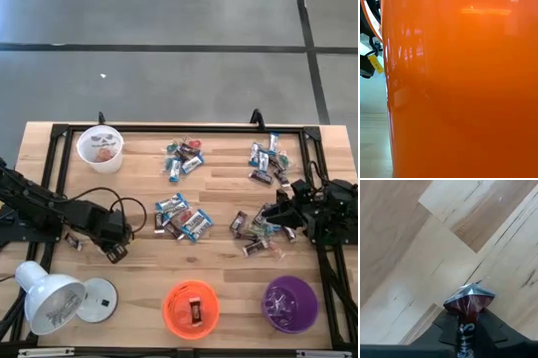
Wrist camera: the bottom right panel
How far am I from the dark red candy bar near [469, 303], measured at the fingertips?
1.5 centimeters
